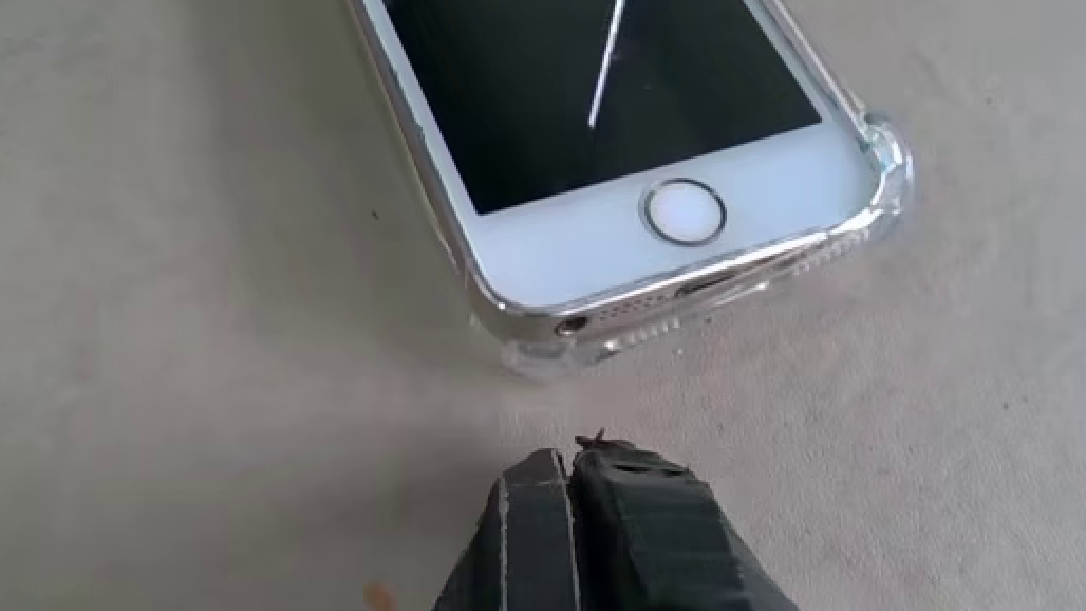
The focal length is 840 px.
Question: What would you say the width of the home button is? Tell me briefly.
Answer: The real width of the home button is roughly 1.1cm.

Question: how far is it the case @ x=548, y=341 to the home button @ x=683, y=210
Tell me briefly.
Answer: The segment joining the case @ x=548, y=341 and the home button @ x=683, y=210 has a length of 2.5cm.

